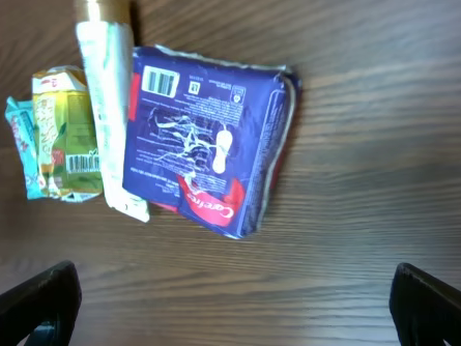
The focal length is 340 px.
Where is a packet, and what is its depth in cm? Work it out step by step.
Position in the image: (19, 113)
Edge pixels: (17, 101), (30, 199)
Apparent span = √((30 − 17)² + (199 − 101)²) = 99 px
Actual span ≈ 11.6 cm
Distance = focal length × actual span ÷ apparent span = 340 × 11.6 ÷ 99 = 39.8 cm
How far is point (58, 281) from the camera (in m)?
0.085
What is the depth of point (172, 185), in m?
0.265
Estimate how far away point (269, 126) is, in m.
0.226
